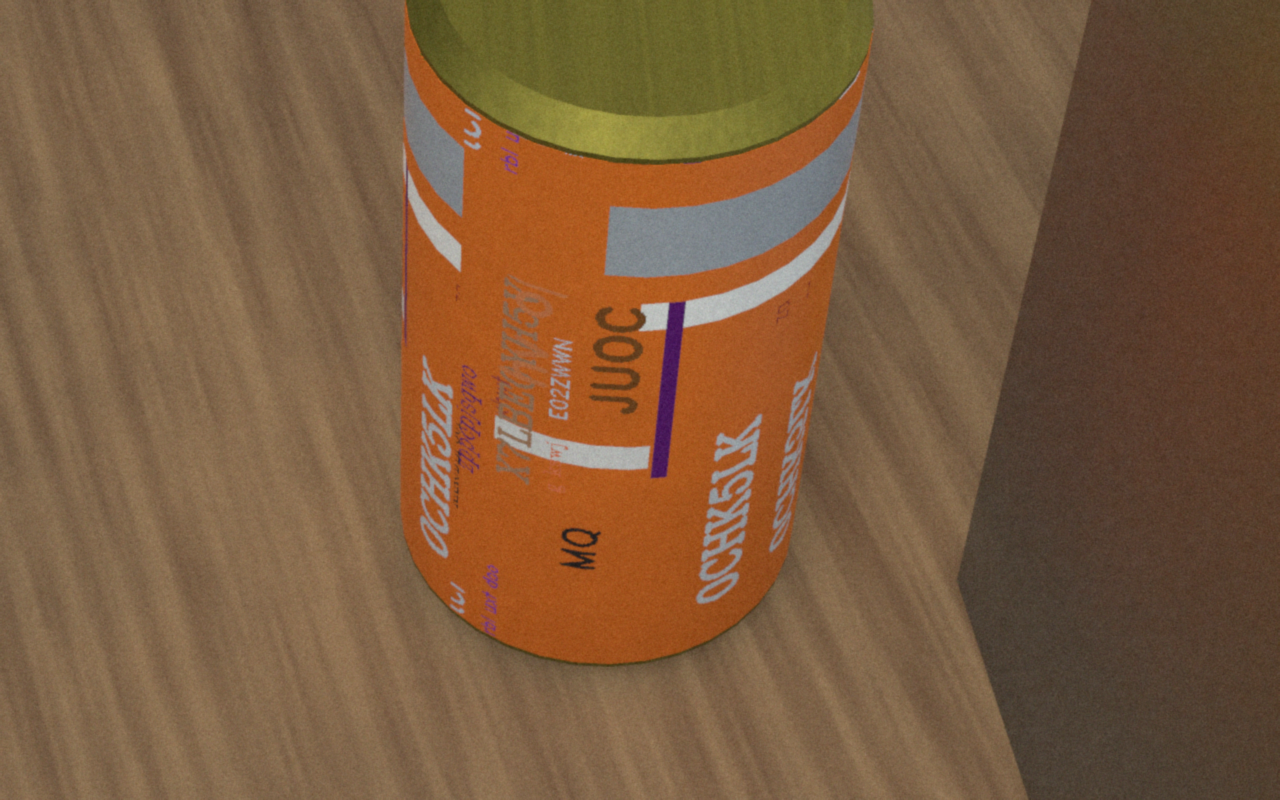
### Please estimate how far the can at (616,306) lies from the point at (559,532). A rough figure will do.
52 mm

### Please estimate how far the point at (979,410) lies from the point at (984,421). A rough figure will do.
3 mm

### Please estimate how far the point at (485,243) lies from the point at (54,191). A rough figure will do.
158 mm

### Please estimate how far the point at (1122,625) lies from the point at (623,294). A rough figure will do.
85 mm

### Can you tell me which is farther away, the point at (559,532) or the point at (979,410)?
the point at (979,410)

